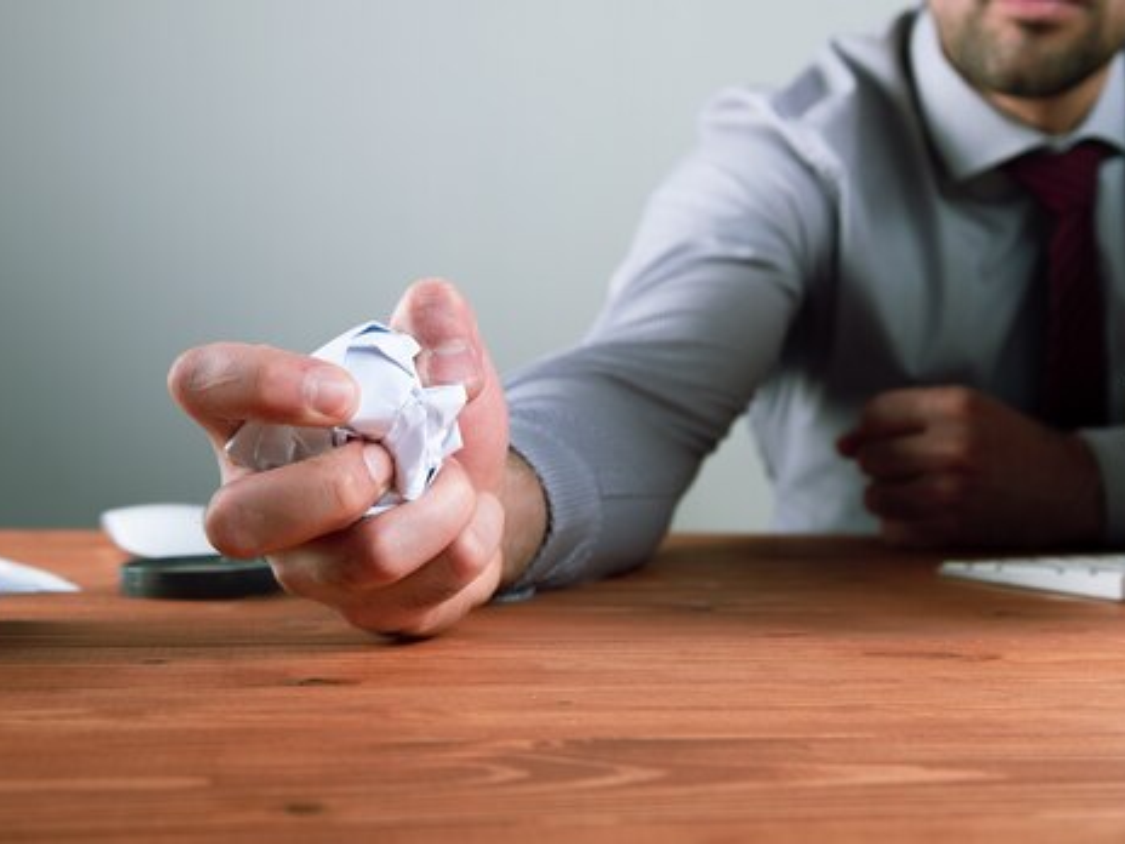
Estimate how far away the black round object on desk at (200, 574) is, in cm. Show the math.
Edges: (119, 576), (275, 577)
Actual size ~ 8.6 cm
Apparent size = sqrt((275 - 119)**2 + (577 - 576)**2) = 156 px
Focal length ~ 1560 px
Depth = focal length * actual size / apparent size = 1560 * 8.6 / 156 = 86.0 cm
